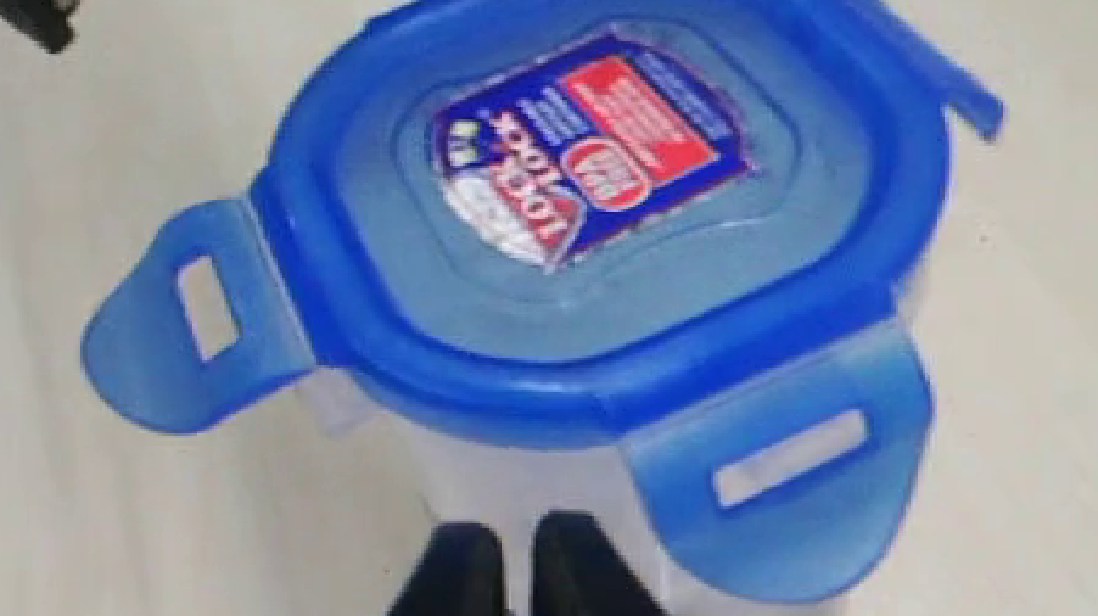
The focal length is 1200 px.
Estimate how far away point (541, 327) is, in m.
0.131
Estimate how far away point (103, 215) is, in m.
0.443
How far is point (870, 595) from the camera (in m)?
0.297
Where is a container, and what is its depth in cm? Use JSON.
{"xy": [597, 210], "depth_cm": 14.0}
